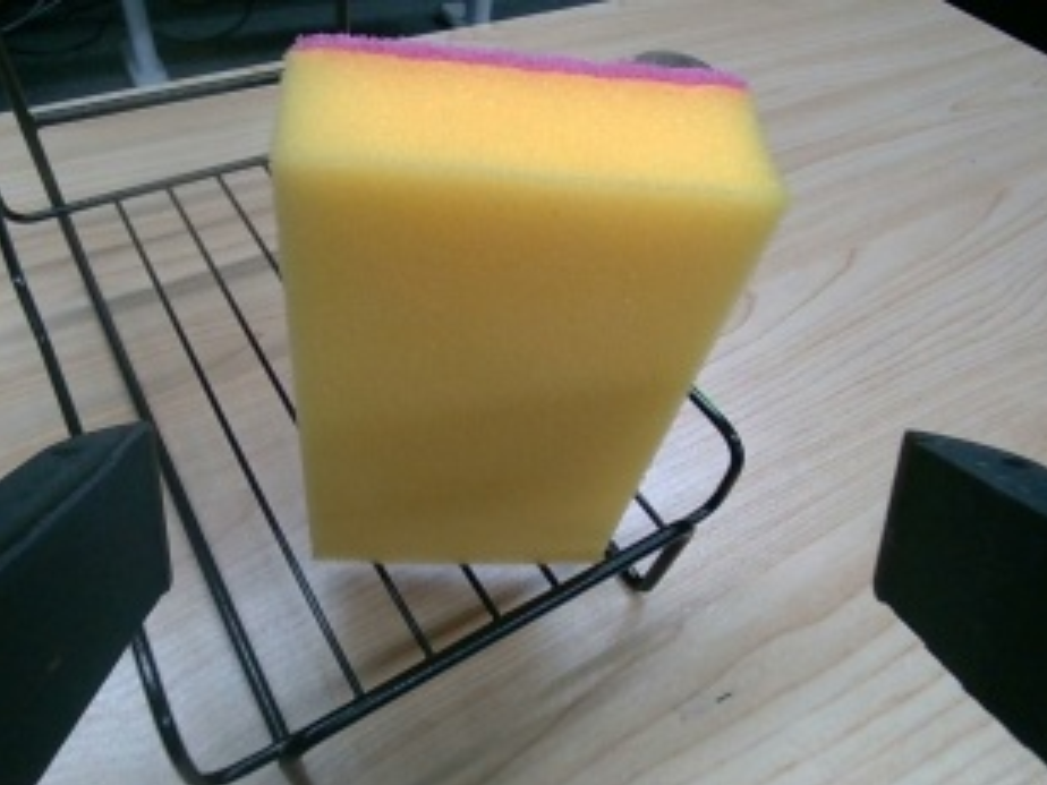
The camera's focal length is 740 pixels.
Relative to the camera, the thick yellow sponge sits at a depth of 97 millimeters.
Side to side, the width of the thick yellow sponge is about 67 millimeters.
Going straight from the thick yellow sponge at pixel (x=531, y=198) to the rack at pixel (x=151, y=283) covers 216 millimeters.
